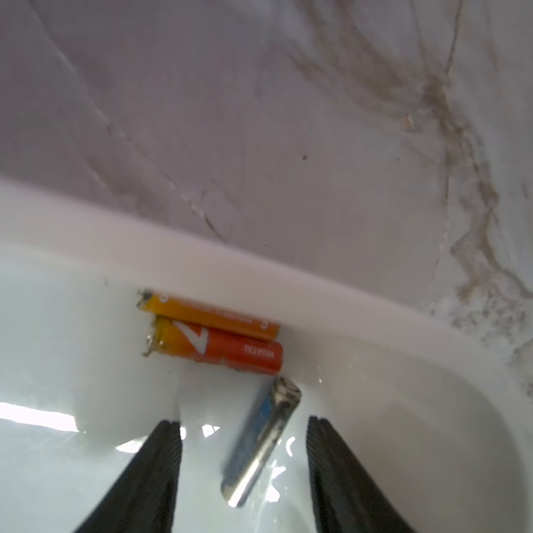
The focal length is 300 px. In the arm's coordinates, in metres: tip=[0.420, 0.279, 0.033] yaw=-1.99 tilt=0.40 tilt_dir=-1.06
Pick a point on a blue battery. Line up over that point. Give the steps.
Blue battery: pixel (261, 442)
Spot straight below the gripper: (239, 413)
Error right in the image ~ 0.008 m
Error up in the image ~ -0.012 m
Image right, in the arm's axes = (cos(yaw), sin(yaw)) = (cos(-1.99), sin(-1.99)) = (-0.407, -0.913)
Image up, in the arm's axes = (-sin(yaw), cos(yaw)) = (0.913, -0.407)
Move = error right * image right + error up * image up = 0.008 * (-0.407, -0.913) + (-0.012) * (0.913, -0.407) = (-0.014, -0.002) m
Goal = tip + move = (0.420, 0.279) + (-0.014, -0.002) = (0.406, 0.277) m
Distance to move = sqrt((-0.014)**2 + (-0.002)**2) = 0.014 m
Lined up to begin with (within 0.02 m)? 0.014 < 0.02, so yes
